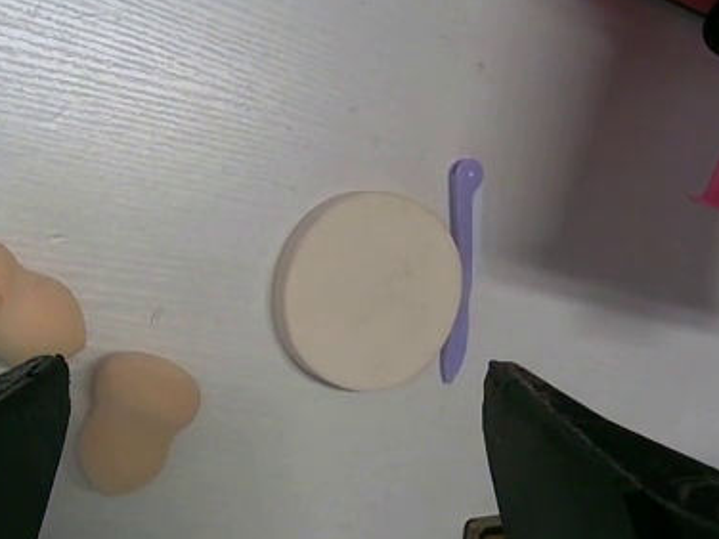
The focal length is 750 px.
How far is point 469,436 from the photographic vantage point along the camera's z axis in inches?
14.80

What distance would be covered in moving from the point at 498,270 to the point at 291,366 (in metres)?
0.12

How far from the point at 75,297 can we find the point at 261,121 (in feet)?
0.34

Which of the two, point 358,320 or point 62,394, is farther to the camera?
point 358,320

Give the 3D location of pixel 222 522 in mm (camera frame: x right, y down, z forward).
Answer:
(-59, 110, 318)

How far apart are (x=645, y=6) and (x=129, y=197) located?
28.3 cm

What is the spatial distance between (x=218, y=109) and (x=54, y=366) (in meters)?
0.18

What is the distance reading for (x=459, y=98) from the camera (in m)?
0.35

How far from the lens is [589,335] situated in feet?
1.33

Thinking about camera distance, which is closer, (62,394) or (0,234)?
(62,394)

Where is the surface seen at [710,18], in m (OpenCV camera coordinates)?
(0.172, -0.124, 0.386)

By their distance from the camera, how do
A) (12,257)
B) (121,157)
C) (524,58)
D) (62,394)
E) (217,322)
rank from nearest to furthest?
1. (62,394)
2. (12,257)
3. (121,157)
4. (217,322)
5. (524,58)

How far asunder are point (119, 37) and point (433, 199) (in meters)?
0.15

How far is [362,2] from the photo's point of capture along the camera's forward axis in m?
0.33

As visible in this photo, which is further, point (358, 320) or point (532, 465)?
point (358, 320)

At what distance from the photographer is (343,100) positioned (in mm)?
325

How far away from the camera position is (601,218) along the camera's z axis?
0.40 metres

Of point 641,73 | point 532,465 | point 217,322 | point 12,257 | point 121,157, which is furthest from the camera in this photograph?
point 641,73

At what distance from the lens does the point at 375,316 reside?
33.1cm

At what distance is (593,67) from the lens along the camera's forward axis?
38.8cm

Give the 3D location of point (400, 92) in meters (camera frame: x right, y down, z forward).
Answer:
(0.018, -0.078, 0.338)

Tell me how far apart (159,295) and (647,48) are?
0.28 m

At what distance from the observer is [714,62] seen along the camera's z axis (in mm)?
428
